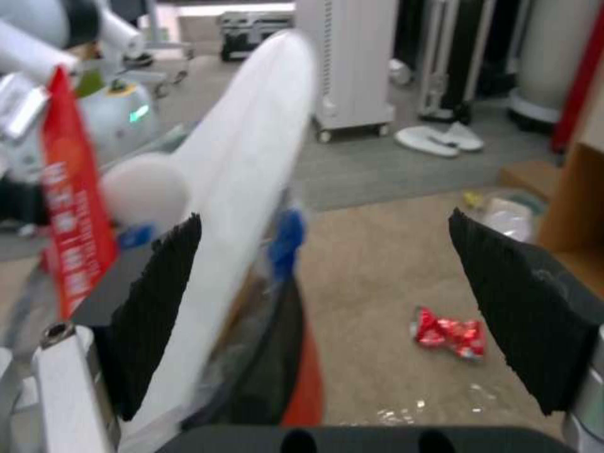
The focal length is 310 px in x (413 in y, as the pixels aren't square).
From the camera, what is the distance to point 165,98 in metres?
1.821

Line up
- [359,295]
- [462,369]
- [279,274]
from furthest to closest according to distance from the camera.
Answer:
1. [359,295]
2. [462,369]
3. [279,274]

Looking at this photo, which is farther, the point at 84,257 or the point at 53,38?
the point at 53,38

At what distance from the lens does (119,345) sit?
7.2cm

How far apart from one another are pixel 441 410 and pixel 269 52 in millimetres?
529

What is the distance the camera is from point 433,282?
2.464 feet

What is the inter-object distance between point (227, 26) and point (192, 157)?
249.2 cm

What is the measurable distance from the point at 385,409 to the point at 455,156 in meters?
0.977

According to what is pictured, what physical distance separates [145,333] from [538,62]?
5.756 ft

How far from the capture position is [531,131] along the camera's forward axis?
56.71 inches

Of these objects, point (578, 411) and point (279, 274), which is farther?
point (279, 274)

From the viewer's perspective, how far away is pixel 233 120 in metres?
0.248

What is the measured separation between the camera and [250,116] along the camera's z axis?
0.237 m

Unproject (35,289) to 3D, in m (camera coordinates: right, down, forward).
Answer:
(-0.215, 0.039, 0.247)

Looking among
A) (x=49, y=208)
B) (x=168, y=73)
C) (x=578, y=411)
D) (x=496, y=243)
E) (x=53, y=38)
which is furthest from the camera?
(x=168, y=73)

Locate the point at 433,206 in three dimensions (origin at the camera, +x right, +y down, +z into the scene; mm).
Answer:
(427, -47, 986)

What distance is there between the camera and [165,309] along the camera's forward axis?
95mm

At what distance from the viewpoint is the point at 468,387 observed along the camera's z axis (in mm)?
566

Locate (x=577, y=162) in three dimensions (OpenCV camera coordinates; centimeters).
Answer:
(54.5, -9.5, 59.9)

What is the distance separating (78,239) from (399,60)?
232.6 centimetres

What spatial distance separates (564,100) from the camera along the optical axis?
4.318 ft

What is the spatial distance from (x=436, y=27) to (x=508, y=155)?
0.528 m

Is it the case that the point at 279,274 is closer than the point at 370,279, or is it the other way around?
the point at 279,274
